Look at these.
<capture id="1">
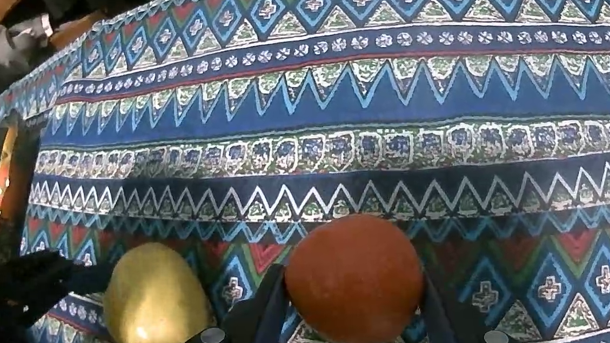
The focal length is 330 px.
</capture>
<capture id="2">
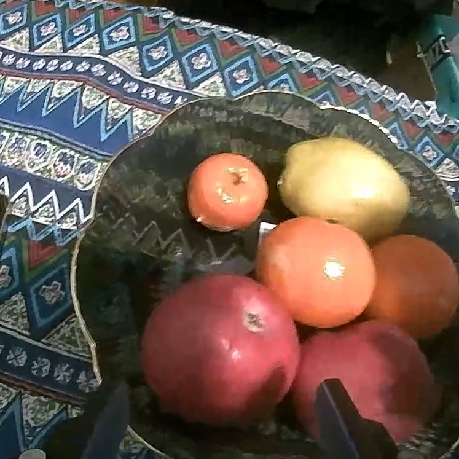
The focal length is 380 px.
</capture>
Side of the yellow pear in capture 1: left.
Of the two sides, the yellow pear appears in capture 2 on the right.
